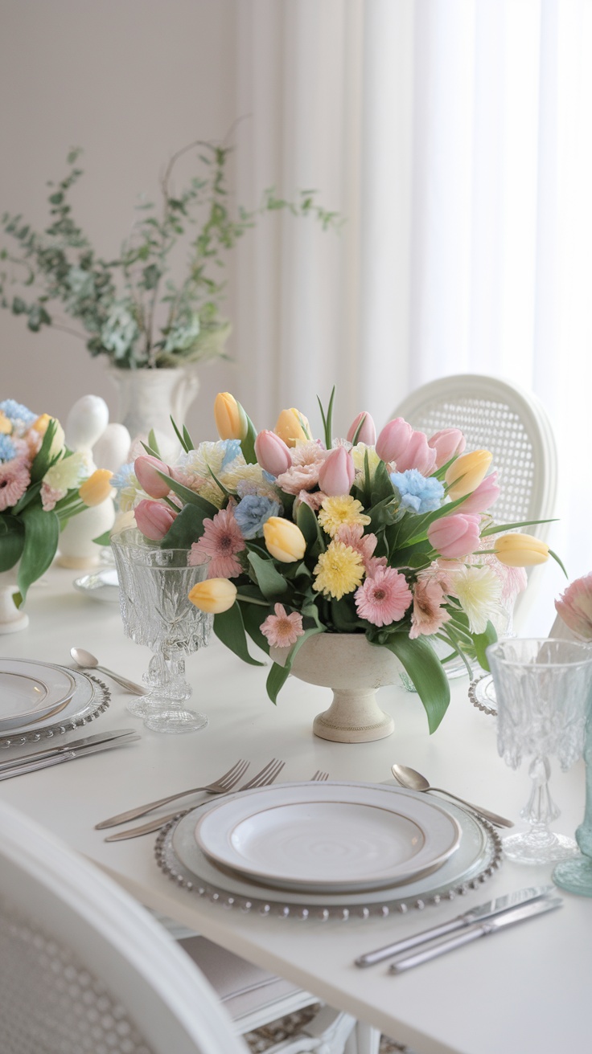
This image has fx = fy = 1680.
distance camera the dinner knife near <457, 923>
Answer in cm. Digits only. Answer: 148.8
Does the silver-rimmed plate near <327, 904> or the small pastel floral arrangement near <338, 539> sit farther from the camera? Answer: small pastel floral arrangement
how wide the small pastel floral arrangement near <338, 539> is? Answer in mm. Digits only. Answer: 465
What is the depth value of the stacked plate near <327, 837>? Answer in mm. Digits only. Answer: 1627
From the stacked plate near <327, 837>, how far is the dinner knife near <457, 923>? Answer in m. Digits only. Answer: 0.186
